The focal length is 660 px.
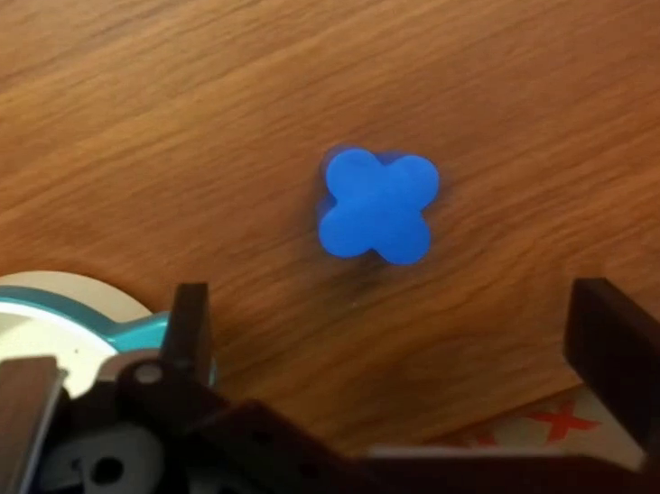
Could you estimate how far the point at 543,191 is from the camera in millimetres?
274

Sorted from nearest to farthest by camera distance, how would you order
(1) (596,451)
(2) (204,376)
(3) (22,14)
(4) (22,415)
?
(4) (22,415), (2) (204,376), (3) (22,14), (1) (596,451)

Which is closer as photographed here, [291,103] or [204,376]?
[204,376]

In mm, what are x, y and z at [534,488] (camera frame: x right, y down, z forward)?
(27, 32, 92)

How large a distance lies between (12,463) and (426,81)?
213mm

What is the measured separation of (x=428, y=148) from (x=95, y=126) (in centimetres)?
13.3

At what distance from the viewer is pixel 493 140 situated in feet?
0.88

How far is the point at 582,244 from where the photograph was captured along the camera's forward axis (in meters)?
0.28

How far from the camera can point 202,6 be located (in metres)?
0.25

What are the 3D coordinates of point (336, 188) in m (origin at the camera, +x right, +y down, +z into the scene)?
(0.002, -0.020, 0.227)

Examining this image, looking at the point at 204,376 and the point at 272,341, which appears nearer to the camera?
the point at 204,376

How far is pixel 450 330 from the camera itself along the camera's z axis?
0.29 metres

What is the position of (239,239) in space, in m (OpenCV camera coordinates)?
(-0.037, -0.003, 0.270)

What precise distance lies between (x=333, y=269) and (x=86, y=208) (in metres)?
0.10

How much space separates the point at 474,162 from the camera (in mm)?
269

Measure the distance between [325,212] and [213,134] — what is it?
6.0 centimetres

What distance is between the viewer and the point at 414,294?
281 millimetres

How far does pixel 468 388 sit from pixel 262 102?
15.2 centimetres

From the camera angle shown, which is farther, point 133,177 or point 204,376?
point 133,177

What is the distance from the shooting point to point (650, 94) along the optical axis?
26.7 cm

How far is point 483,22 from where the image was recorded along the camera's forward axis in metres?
0.26

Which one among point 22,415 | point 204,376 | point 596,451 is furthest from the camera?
point 596,451

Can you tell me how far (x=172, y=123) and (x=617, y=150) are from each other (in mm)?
176
